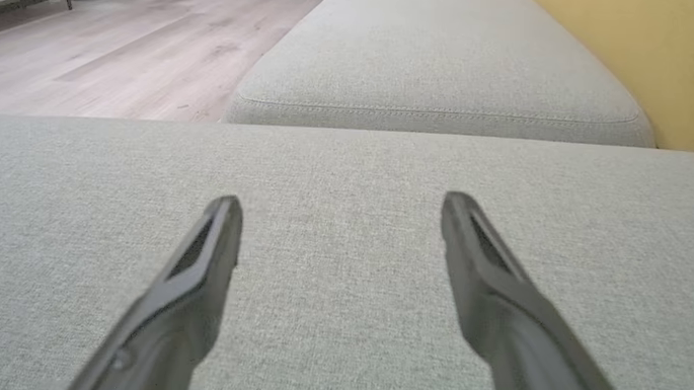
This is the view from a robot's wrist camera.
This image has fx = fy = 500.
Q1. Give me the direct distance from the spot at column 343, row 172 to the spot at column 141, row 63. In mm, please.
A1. 1802 millimeters

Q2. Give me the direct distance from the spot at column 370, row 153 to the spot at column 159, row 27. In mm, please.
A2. 2371 millimeters

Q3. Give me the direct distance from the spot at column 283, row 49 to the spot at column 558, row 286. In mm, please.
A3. 616 millimeters

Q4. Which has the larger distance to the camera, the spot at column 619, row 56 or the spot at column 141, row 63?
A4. the spot at column 141, row 63

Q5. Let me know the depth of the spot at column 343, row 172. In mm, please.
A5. 363 millimeters

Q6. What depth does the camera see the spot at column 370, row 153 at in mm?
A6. 399 millimeters

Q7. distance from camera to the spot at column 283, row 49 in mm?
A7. 771 millimeters

